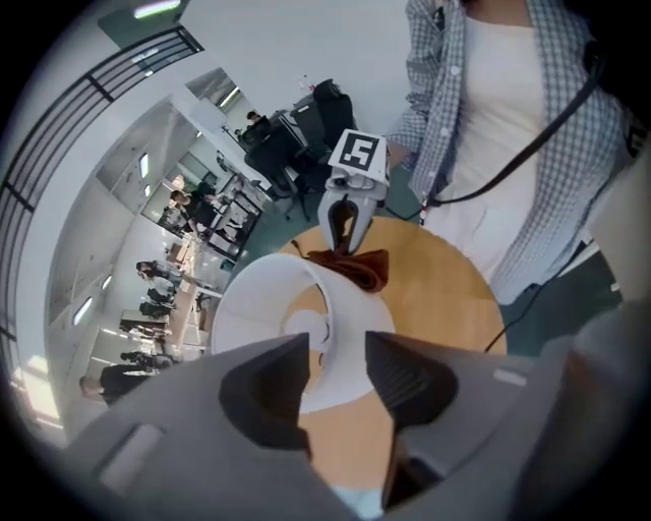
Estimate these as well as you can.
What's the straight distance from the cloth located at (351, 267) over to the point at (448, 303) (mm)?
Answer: approx. 312 mm
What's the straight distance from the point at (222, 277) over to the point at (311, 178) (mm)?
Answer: approx. 2479 mm
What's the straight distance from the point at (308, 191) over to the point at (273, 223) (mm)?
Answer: approx. 690 mm
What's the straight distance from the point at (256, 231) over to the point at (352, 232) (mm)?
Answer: approx. 2364 mm
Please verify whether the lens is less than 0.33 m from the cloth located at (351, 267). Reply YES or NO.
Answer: YES
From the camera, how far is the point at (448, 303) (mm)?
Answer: approx. 337 mm
